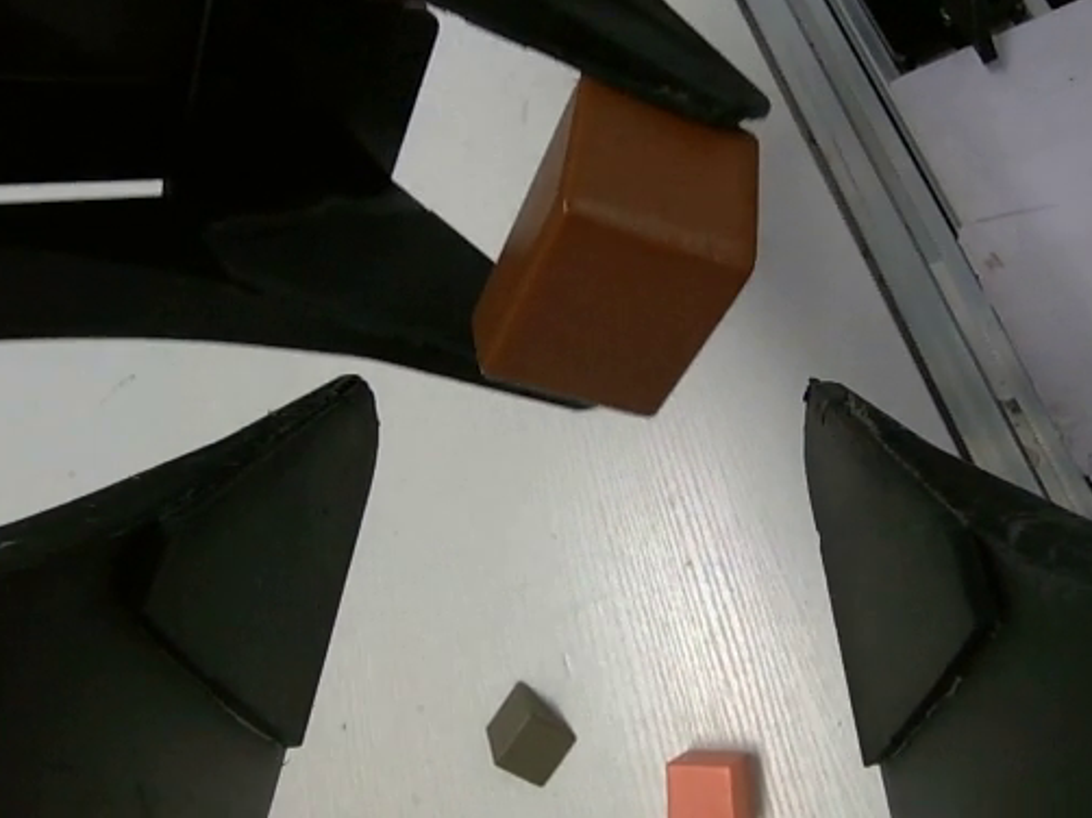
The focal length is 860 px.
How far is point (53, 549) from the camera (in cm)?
7.4
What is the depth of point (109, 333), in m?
0.14
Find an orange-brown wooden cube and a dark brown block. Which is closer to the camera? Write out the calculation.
Orange-brown wooden cube: at (708, 784), depth ≈ 34.8 cm
Dark brown block: at (625, 262), depth ≈ 11.9 cm
Comparison: 11.9 < 34.8
Closer to the camera: dark brown block
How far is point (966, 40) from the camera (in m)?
0.44
